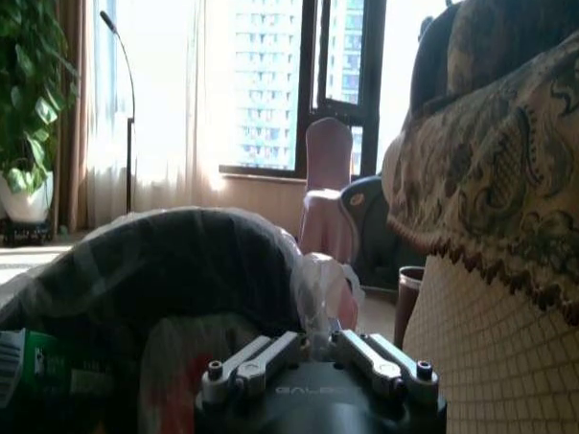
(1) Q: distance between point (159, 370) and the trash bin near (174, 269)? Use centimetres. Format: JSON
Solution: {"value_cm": 5.5}
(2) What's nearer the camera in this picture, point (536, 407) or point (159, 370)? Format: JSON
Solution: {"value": "point (159, 370)"}
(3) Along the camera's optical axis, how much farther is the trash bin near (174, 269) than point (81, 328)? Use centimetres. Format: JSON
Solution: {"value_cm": 3.2}
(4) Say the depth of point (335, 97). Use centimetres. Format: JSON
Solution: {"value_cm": 281.9}
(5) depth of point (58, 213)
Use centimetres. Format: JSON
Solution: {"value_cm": 283.3}
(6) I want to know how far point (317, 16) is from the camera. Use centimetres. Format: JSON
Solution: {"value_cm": 284.9}
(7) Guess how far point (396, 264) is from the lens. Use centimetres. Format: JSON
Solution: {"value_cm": 186.1}
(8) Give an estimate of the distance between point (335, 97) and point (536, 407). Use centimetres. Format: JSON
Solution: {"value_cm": 257.2}
